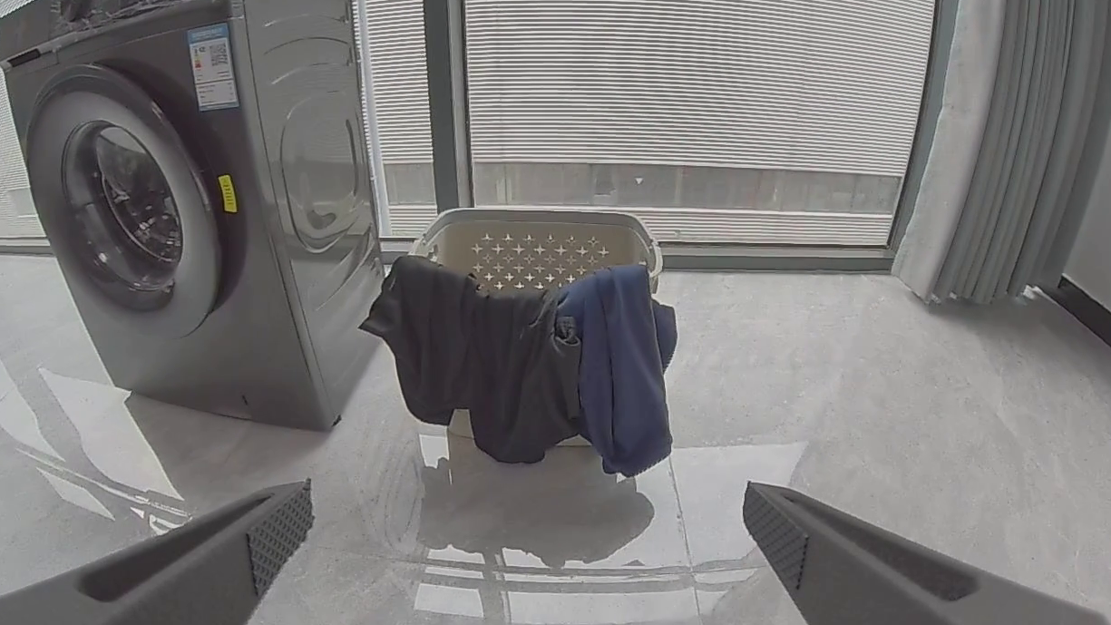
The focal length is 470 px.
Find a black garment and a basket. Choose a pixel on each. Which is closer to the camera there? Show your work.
Black garment: pixel (474, 350), depth ≈ 64.9 cm
Basket: pixel (517, 249), depth ≈ 89.0 cm
Compare the depths: 64.9 < 89.0
Closer: black garment
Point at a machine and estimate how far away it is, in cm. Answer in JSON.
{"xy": [184, 93], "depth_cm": 54.2}
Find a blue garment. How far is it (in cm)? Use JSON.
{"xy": [626, 331], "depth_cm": 61.0}
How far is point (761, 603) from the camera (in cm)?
50.2
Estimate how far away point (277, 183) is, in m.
0.635
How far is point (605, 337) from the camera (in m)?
0.614
